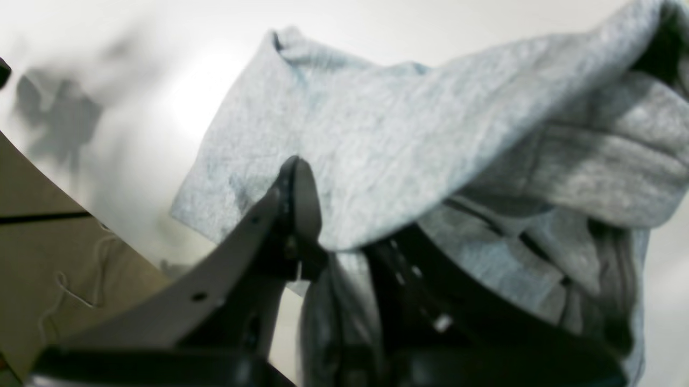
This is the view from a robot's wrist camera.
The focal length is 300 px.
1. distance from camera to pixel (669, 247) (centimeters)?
The z-distance from the camera to pixel (669, 247) is 16.7 centimeters.
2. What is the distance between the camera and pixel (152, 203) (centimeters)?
The depth of pixel (152, 203) is 20.7 centimeters.
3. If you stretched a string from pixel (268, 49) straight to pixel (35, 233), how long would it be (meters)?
The vector from pixel (268, 49) to pixel (35, 233) has a length of 1.472 meters.
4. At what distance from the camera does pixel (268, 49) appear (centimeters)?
Pixel (268, 49) is at a depth of 18.1 centimeters.
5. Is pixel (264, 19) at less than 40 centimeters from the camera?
Yes.
